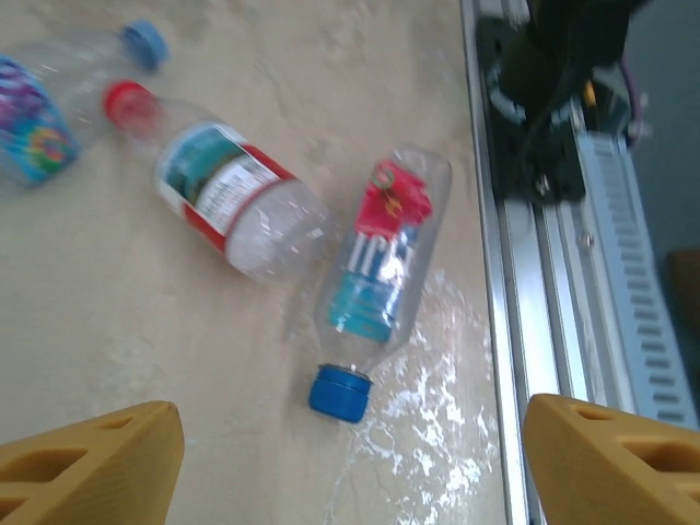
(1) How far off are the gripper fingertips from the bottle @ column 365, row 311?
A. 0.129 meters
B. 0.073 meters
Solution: A.
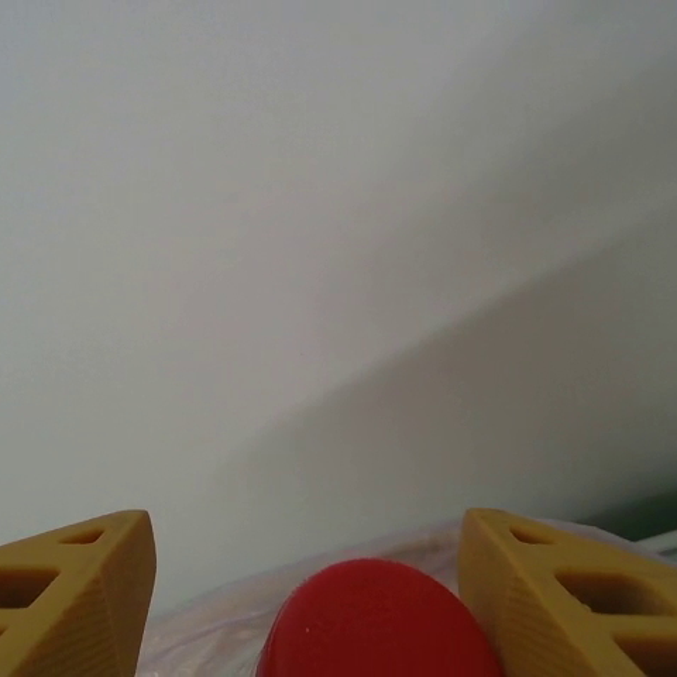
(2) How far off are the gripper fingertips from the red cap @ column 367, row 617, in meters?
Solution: 0.020 meters
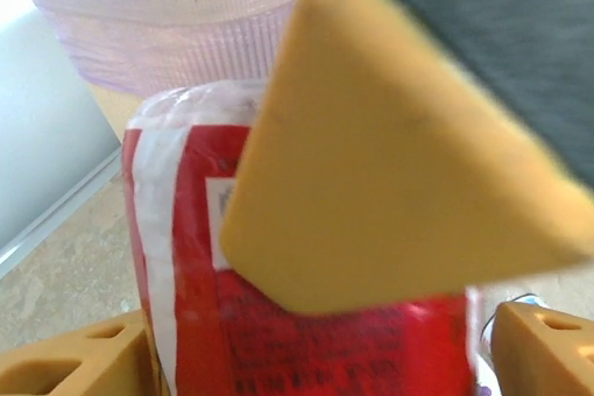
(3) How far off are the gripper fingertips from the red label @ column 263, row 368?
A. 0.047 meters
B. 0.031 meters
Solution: B.
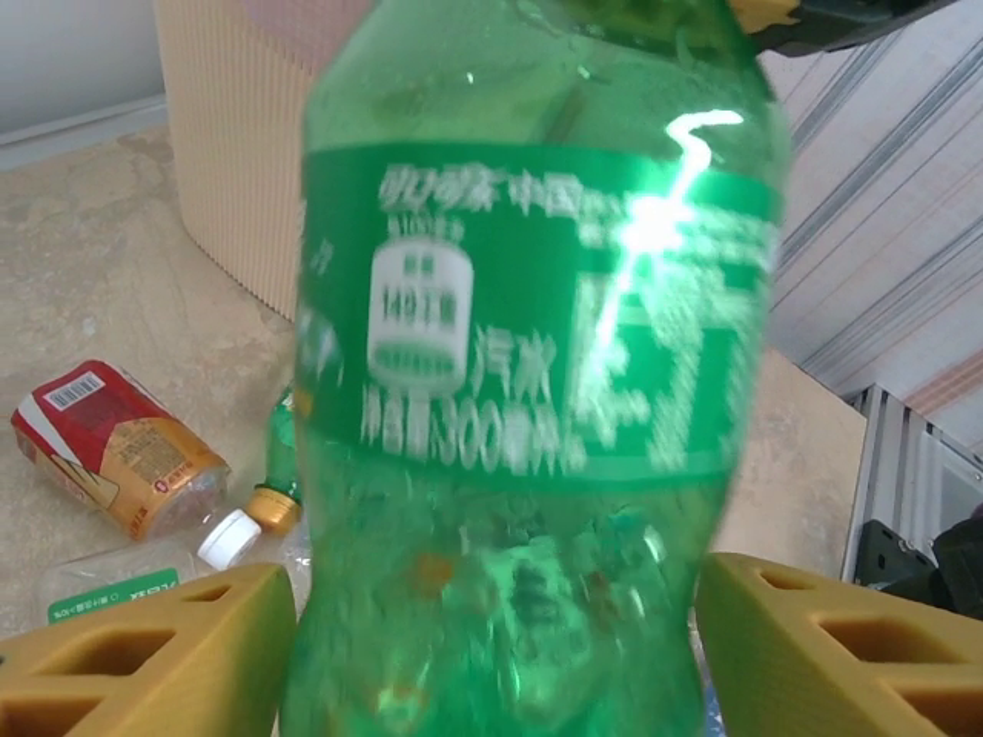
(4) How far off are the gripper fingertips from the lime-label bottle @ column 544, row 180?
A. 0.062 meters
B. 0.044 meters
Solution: A.
